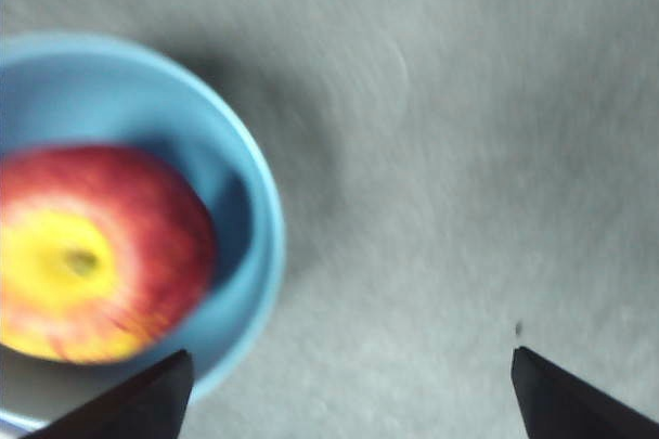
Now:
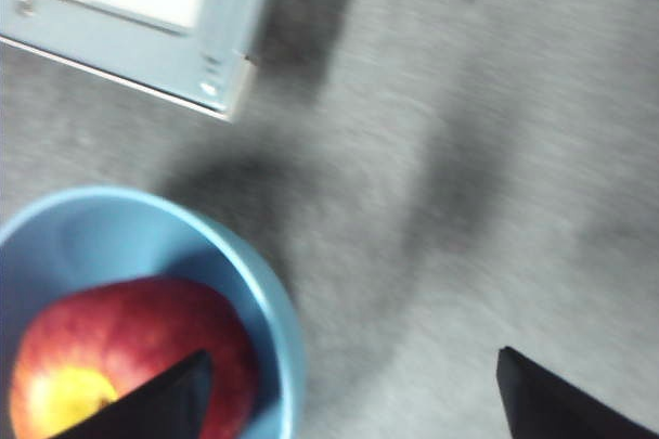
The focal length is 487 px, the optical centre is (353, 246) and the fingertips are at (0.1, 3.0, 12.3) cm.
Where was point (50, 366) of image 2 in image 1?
[27, 209]
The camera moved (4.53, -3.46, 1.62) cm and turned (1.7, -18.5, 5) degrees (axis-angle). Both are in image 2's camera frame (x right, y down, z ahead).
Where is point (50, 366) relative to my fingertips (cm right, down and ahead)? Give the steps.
Same point in image 1: (27, 209)
Lens distortion: small
With the camera's turn undone = (27, 209) rotated by (-1.7, 18.5, -5) degrees = (219, 246)
Parallax in x = 219 − 50 = 169 px
Pixels from centre = 219 − 353 = -134 px
Depth = (focal length × move right − pixels from centre × move ahead) ÷ parallax = (487 × 4.53 − (-134) × 1.62) ÷ 169 = (2206.11 − (-217.08)) ÷ 169 = 2423.19 ÷ 169 = 14.3 cm
Right of the camera = (x − centre x) × depth ÷ focal length = (50 − 353) × 14.3 ÷ 487 = -8.9 cm
Down from the camera = (y − centre y) × depth ÷ focal length = (366 − 246) × 14.3 ÷ 487 = 3.5 cm
Offset = (right, down, depth) − fingertips = (-8.9, 3.5, 14.3) − (0.1, 3.0, 12.3) = (-9.0, 0.5, 2.0) cm
Would closing now pinch that exact spot? no
